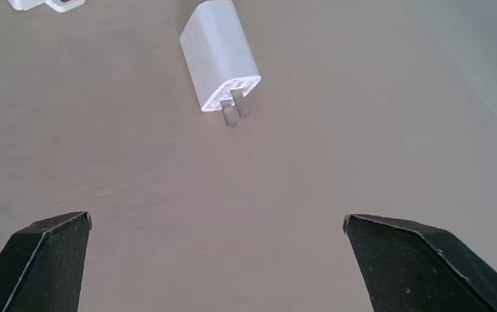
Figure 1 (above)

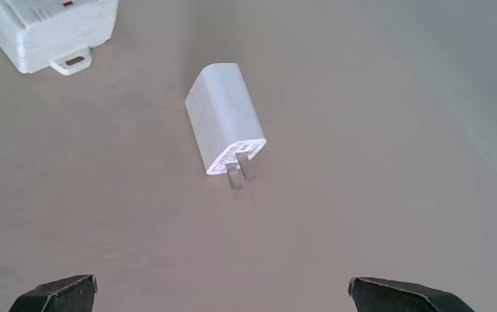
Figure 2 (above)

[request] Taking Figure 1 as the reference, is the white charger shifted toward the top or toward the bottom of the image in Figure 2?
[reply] toward the bottom
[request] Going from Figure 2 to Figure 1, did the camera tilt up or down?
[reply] down
